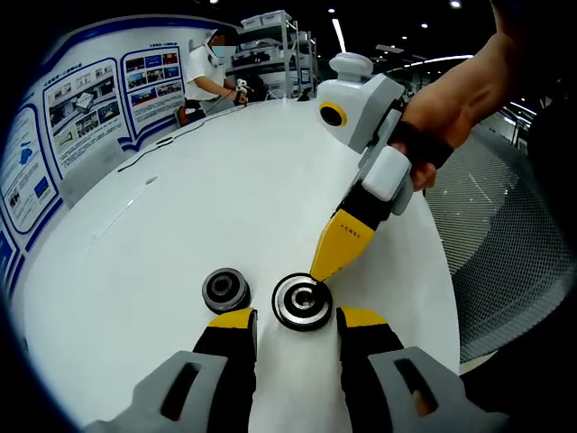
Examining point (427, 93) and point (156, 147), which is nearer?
point (427, 93)

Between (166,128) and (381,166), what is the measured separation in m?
2.788

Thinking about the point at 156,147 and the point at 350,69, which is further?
the point at 156,147

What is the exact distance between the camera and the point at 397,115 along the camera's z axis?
0.352 feet

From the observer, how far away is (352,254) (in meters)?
0.114

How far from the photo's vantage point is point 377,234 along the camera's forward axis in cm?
21.0

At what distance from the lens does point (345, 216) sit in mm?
114

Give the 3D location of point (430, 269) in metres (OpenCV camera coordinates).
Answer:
(0.150, 0.052, 0.164)

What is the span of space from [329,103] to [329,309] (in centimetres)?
17.0

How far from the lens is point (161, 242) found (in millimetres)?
222

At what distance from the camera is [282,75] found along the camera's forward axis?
2052 mm

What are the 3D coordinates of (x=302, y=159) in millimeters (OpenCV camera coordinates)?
(19, -127, 376)

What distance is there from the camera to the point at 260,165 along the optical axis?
1.203 ft

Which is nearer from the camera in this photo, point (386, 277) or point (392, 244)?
point (386, 277)

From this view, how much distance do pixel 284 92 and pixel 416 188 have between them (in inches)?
99.23

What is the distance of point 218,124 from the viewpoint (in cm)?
78.0

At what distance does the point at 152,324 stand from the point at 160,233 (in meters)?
0.145

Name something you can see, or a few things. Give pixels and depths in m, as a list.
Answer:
- person (212, 72): 1.104 m
